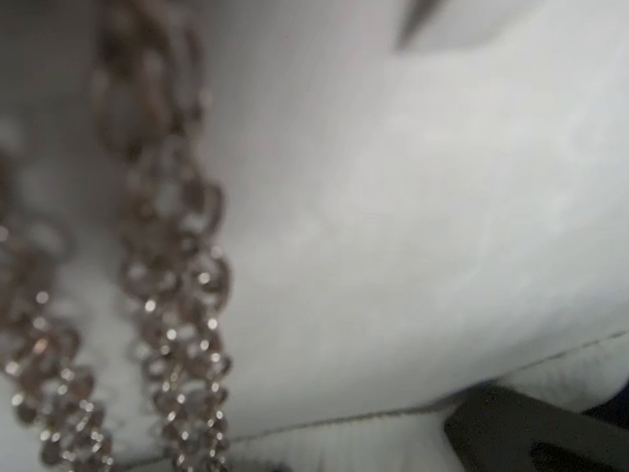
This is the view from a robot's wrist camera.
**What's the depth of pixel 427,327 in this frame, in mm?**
81

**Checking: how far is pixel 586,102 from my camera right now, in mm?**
56

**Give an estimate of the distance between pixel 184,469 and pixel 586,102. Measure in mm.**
81

